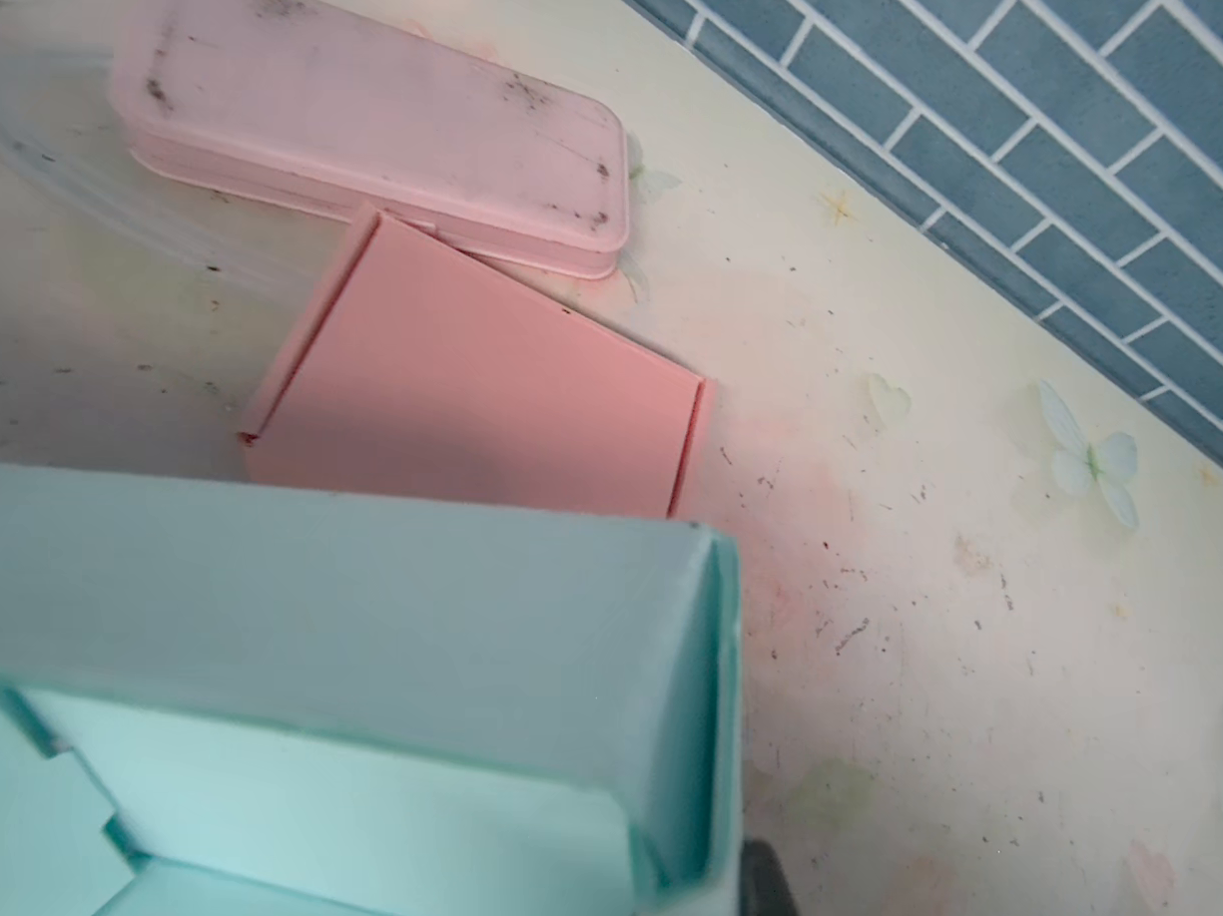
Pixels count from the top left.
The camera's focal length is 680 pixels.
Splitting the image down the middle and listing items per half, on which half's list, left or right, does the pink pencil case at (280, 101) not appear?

right

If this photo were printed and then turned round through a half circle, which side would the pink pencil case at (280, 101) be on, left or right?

right

